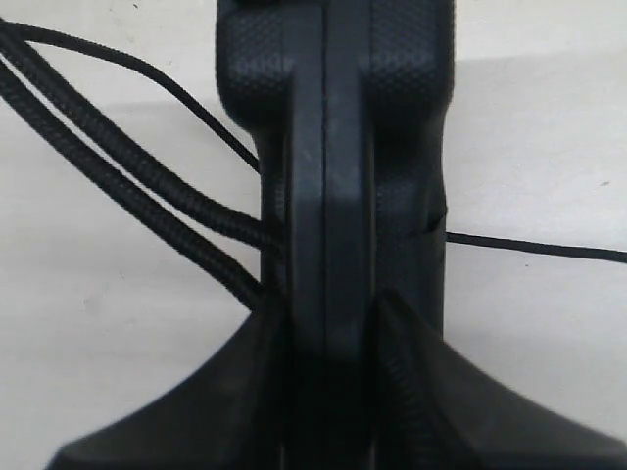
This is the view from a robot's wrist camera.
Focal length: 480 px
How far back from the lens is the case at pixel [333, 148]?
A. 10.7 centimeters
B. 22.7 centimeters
A
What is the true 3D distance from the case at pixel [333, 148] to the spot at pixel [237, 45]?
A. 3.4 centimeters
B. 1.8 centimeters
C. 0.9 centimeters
A
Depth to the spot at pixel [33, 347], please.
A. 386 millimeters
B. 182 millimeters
A
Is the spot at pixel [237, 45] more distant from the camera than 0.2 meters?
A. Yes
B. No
B
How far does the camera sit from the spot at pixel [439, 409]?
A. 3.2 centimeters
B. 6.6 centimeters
B
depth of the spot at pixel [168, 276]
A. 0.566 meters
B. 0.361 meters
B
